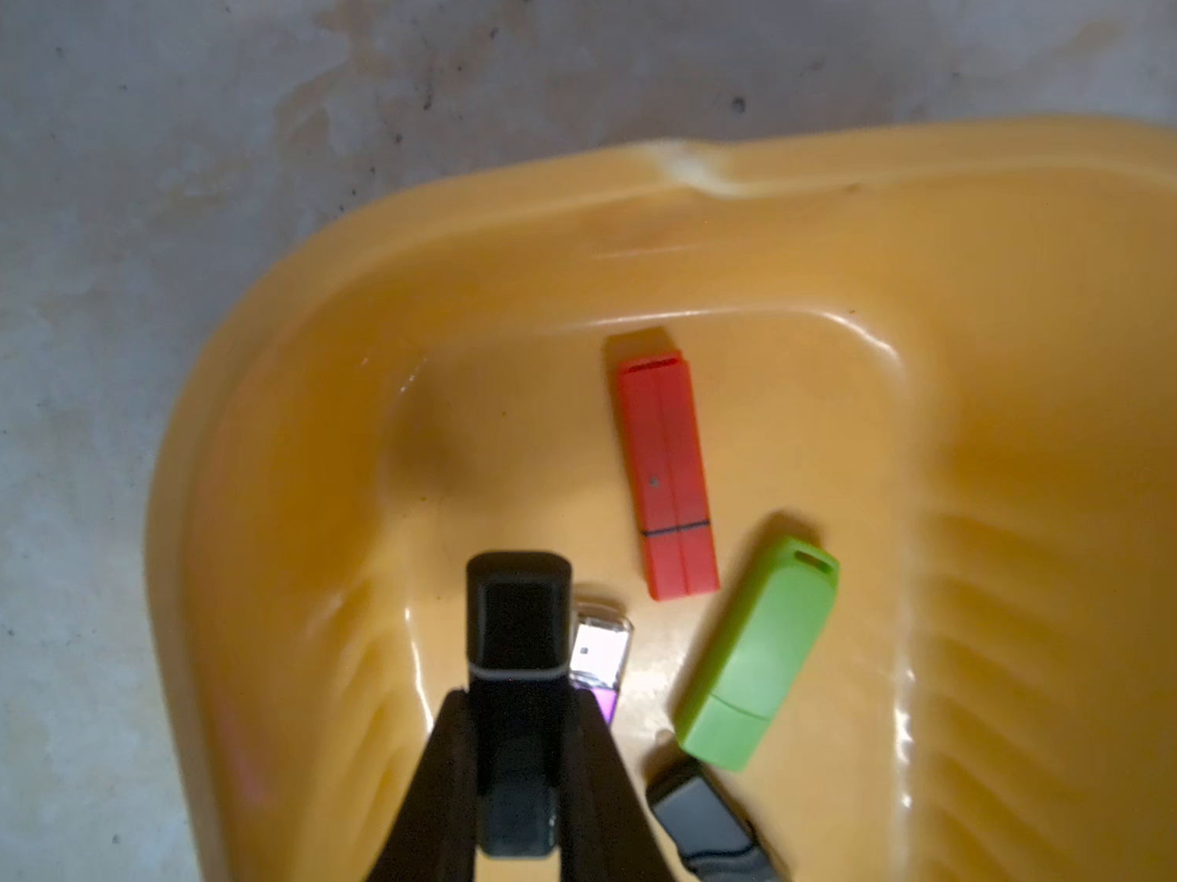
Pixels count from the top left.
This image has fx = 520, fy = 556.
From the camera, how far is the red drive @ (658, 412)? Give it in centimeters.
Approx. 12.4cm
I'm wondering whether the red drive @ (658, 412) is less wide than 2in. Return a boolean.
True
